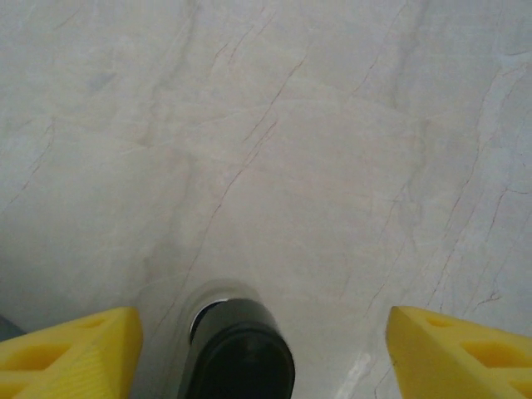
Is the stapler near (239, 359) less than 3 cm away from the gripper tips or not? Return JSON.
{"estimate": true}
